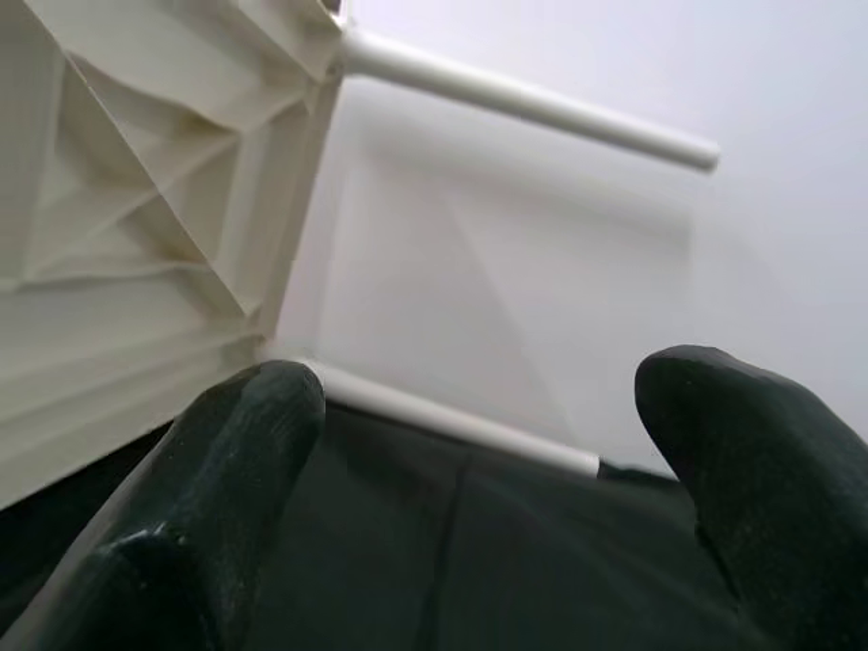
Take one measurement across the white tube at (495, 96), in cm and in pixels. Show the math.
Real size ≈ 35.2 cm
Opposite edges: (342, 47), (713, 166)
Size in the image = √((713 - 342)² + (166 - 47)²) = 390 px
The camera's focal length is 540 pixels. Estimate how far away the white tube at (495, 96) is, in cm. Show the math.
Distance = focal length × real size / size in the image = 540 × 35.2 / 390 = 48.7 cm
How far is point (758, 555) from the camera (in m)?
0.07
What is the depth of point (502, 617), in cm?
27.8
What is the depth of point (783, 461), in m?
0.07
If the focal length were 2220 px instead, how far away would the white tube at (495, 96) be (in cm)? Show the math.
Distance = focal length × real size / size in the image = 2220 × 35.2 / 390 = 200.4 cm
